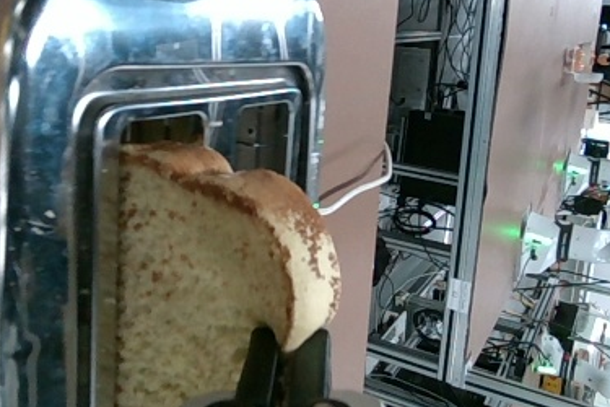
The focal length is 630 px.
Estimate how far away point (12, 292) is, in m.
0.143
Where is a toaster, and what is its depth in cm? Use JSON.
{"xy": [52, 65], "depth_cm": 14.2}
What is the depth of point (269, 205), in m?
0.157
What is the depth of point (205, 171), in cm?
17.0
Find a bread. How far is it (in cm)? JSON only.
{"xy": [205, 295], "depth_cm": 16.4}
